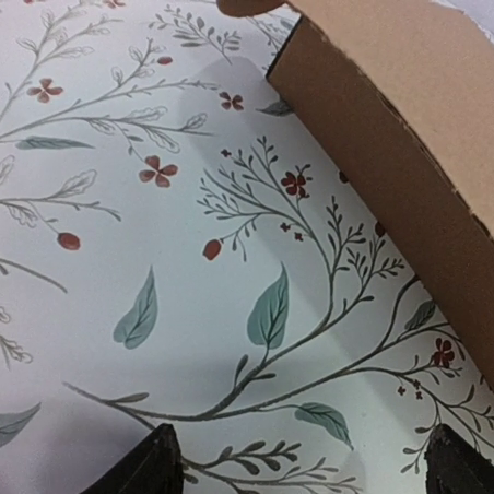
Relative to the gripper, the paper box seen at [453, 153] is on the right.
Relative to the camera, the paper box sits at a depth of 9.3 cm.
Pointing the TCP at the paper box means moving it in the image up.
